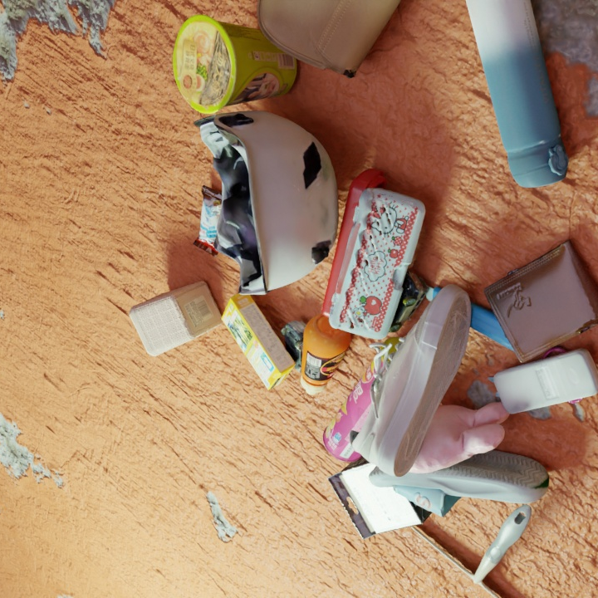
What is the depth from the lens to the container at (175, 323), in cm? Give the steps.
Edge pixels: (138, 334), (214, 300)
True size across the line of sight: about 13.6 cm
Size in pixels = sqrt((214 - 138)^2 + (334 - 300)^2) = 83 px
Focal length: about 760 px
Depth = focal length * true size / size in pixels = 760 * 13.6 / 83 = 124.5 cm
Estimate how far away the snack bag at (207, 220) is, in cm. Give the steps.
Edge pixels: (210, 187), (205, 251)
True size across the line of sight: about 9.6 cm
Size in pixels = sqrt((210 - 205)^2 + (251 - 187)^2) = 64 px
Depth = focal length * true size / size in pixels = 760 * 9.6 / 64 = 114.0 cm
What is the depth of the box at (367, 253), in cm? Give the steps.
Edge pixels: (379, 170), (339, 330)
True size across the line of sight: about 20.8 cm
Size in pixels = sqrt((379 - 339)^2 + (330 - 170)^2) = 165 px
Depth = focal length * true size / size in pixels = 760 * 20.8 / 165 = 95.8 cm
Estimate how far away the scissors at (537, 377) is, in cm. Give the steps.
Edge pixels: (497, 397), (594, 371)
True size across the line of sight: about 12.4 cm
Size in pixels = sqrt((594 - 497)^2 + (397 - 371)^2) = 100 px
Depth = focal length * true size / size in pixels = 760 * 12.4 / 100 = 94.2 cm
